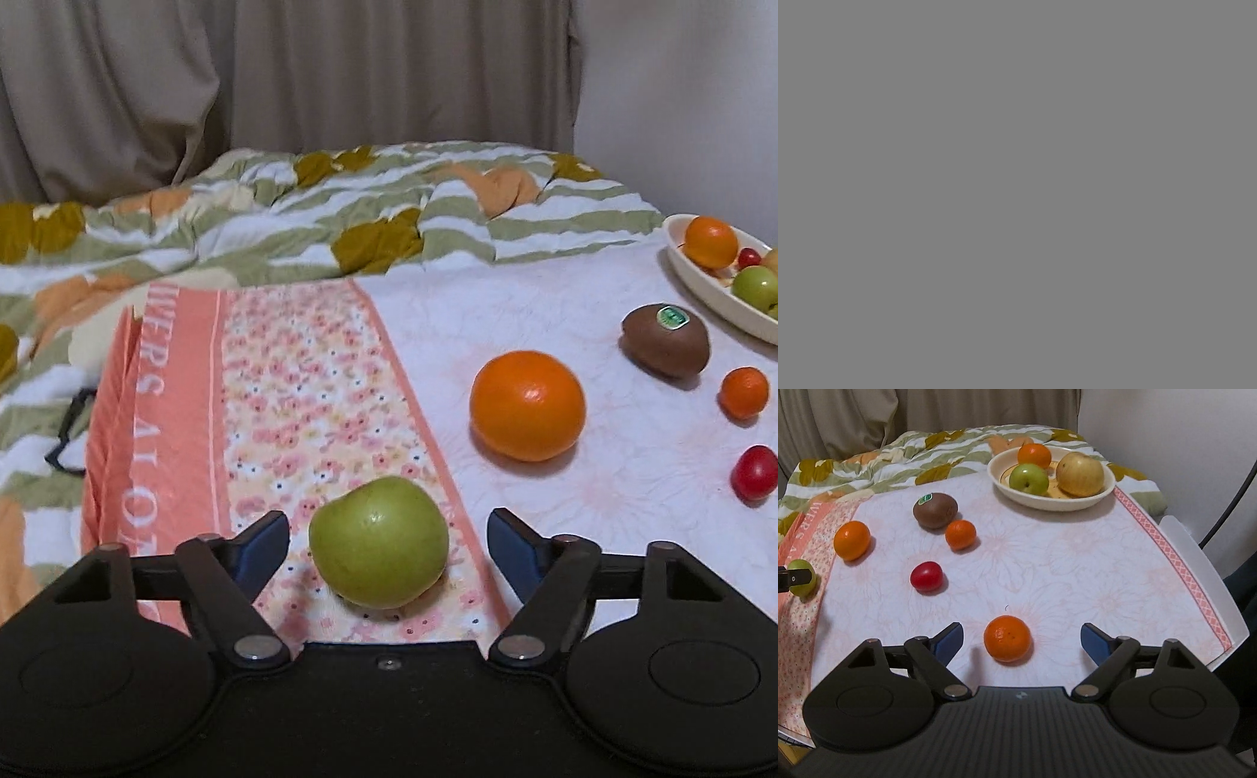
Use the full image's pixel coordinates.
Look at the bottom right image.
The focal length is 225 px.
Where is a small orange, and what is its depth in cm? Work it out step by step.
Pixel: (1008, 638)
Opposite edges: (984, 646), (1030, 632)
Span in the image = √((1030 - 984)² + (646 - 632)²) = 48 px
Real span ≈ 3.7 cm
Distance from the camera = focal length × real span / span in the image = 225 × 3.7 / 48 = 17.3 cm
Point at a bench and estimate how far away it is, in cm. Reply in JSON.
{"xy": [1047, 556], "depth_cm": 24.6}
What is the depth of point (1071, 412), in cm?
112.4
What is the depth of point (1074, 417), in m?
1.140
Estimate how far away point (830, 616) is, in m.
0.191
